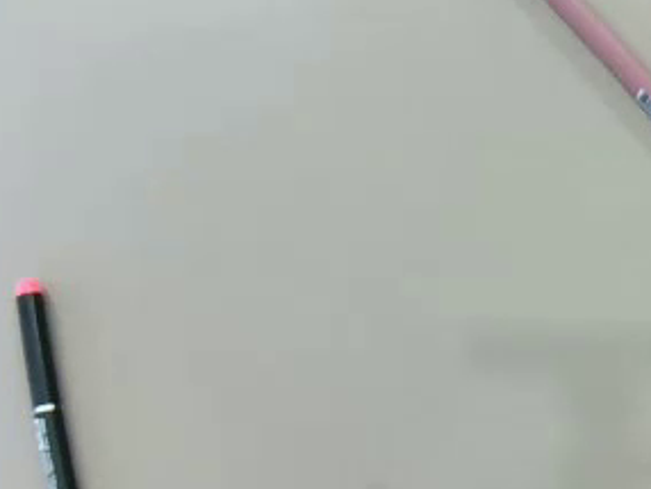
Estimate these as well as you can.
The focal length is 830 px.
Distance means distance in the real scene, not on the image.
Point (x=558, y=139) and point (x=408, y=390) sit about 9.2 cm from each other.
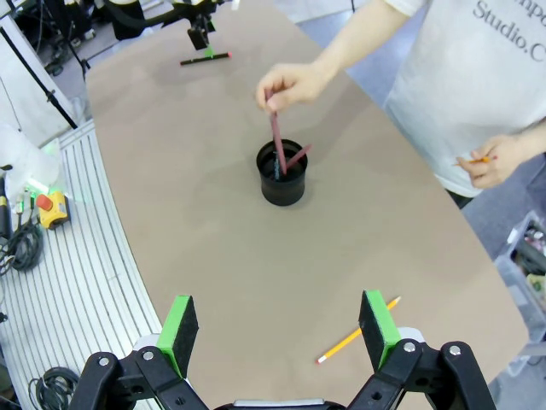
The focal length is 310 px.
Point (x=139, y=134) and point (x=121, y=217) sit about 20.0 cm from each other.
